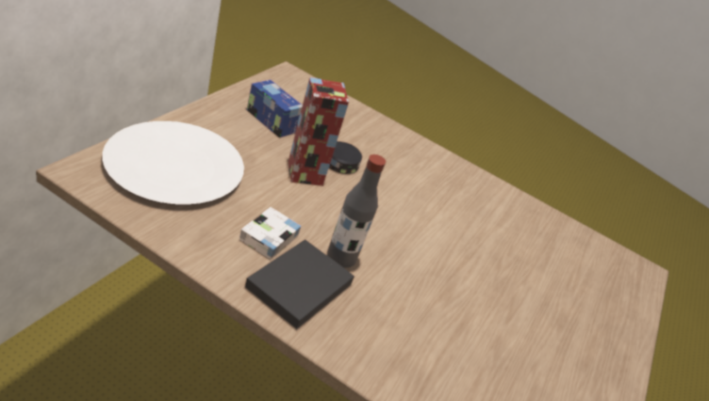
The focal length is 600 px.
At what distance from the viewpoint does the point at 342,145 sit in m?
1.38

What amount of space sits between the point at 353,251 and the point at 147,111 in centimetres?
91.0

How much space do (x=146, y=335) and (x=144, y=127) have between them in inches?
32.31

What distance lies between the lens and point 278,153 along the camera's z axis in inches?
53.04

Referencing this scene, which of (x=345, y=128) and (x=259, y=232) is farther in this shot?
(x=345, y=128)

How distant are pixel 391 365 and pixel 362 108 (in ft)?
2.68

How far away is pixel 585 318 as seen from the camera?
47.30 inches

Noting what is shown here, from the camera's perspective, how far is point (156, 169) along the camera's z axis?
3.887 feet

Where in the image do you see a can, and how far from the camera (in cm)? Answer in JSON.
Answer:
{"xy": [345, 158], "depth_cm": 134.2}

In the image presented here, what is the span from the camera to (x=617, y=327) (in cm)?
120.8

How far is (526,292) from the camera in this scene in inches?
47.79

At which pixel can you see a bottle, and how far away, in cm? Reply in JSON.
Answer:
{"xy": [356, 215], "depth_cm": 104.5}

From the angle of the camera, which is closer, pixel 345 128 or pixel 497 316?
pixel 497 316

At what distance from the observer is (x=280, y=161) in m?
1.33

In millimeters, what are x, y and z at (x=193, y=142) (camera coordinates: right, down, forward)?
(-340, -123, 1281)

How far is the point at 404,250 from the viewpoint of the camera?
3.967ft

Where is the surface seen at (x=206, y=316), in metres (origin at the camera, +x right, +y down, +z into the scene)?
(-0.475, 0.375, 1.941)

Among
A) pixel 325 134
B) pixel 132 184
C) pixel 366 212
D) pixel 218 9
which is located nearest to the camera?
pixel 366 212

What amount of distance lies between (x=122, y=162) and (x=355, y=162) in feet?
1.59

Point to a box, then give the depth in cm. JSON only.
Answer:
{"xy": [270, 232], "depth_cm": 110.0}
